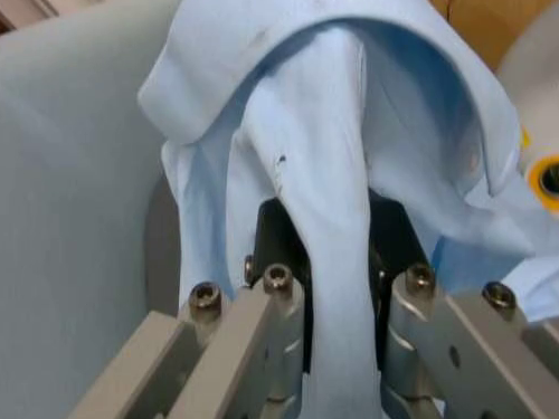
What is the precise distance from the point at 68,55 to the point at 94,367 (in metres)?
0.410

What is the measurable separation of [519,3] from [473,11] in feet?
0.406

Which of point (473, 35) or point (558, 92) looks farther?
point (473, 35)

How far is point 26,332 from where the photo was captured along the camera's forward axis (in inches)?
19.96

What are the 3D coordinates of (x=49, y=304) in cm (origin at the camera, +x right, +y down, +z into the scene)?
(-34.7, 10.8, 55.4)

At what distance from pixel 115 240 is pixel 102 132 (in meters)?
0.165

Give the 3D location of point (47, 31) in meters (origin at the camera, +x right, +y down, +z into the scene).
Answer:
(-0.412, -0.237, 0.643)

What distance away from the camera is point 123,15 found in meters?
0.656

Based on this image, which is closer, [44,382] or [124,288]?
[44,382]

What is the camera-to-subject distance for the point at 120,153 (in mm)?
766

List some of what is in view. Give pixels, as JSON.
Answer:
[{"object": "shirt", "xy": [314, 73]}]

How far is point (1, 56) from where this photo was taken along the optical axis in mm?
626

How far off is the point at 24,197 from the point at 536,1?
52.29 inches

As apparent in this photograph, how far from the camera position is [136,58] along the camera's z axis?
0.684 m

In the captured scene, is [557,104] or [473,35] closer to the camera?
[557,104]

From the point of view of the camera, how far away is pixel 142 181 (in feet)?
2.693

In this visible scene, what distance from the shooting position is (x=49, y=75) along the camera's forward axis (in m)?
0.651

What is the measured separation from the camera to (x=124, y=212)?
2.578 feet
